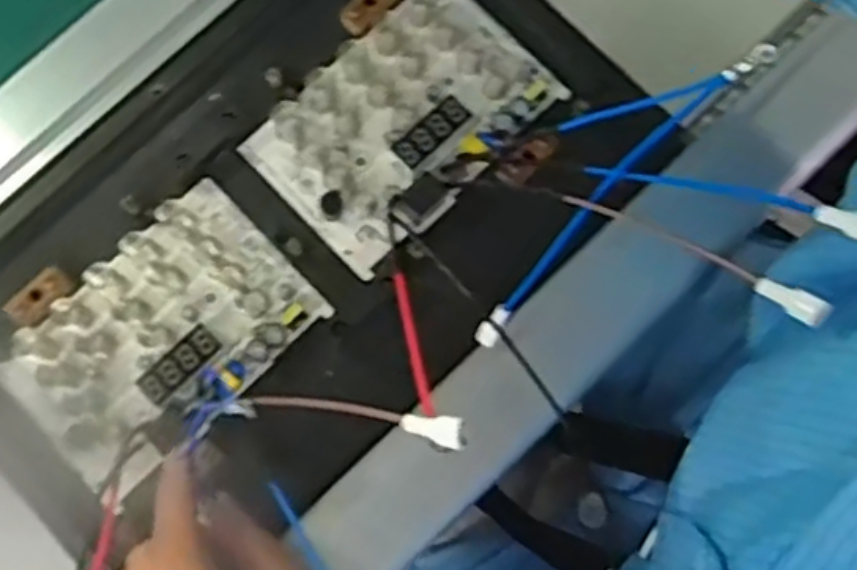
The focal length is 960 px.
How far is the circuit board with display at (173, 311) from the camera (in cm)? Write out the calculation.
Edge pixels: (45, 435), (269, 241)
Physical size ≈ 13.7 cm
Size in pixels = sqrt((269 - 45)^2 + (435 - 241)^2) = 296 px
Depth = focal length * physical size / size in pixels = 960 * 13.7 / 296 = 44.4 cm
